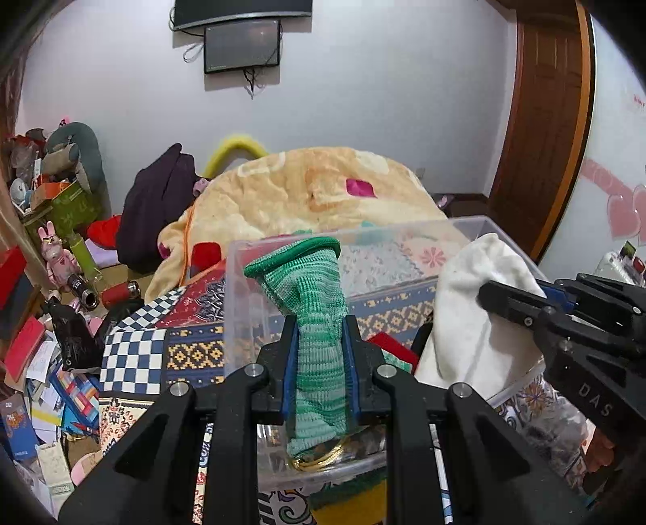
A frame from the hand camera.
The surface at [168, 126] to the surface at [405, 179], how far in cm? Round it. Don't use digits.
one hundred twenty-seven centimetres
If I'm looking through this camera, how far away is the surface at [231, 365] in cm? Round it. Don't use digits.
eleven centimetres
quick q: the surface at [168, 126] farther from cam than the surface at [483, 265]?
yes
